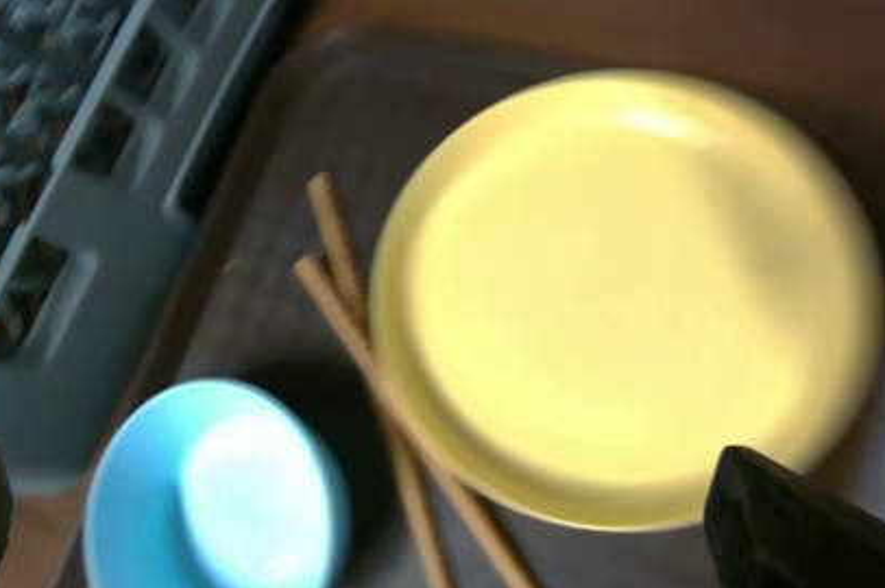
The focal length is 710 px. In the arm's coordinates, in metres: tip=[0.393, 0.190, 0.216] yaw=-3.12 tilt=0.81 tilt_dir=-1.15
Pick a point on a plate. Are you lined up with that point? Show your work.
Plate: at (624, 279)
Where the gripper would land if lowered vertically: (557, 482)
Offset right in the image ≈ 0.034 m
Offset up in the image ≈ 0.081 m
Image right, in the arm's axes = (cos(yaw), sin(yaw)) = (cos(-3.12), sin(-3.12)) = (-1.000, -0.022)
Image up, in the arm's axes = (-sin(yaw), cos(yaw)) = (0.022, -1.000)
Move = offset right * image right + offset up * image up = 0.034 * (-1.000, -0.022) + 0.081 * (0.022, -1.000) = (-0.032, -0.082) m
Target = tip + move = (0.393, 0.190) + (-0.032, -0.082) = (0.361, 0.108) m
Distance to move = sqrt((-0.032)^2 + (-0.082)^2) = 0.088 m
Lined up (within 0.02 m)? 0.088 >= 0.02, so no
